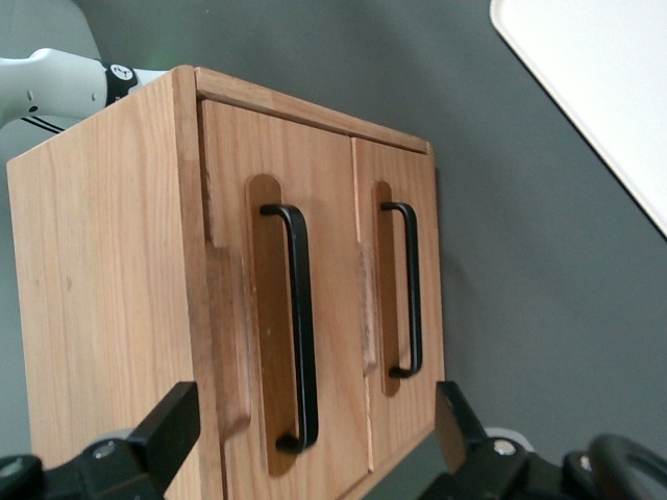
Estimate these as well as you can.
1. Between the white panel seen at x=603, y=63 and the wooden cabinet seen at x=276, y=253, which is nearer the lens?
the wooden cabinet
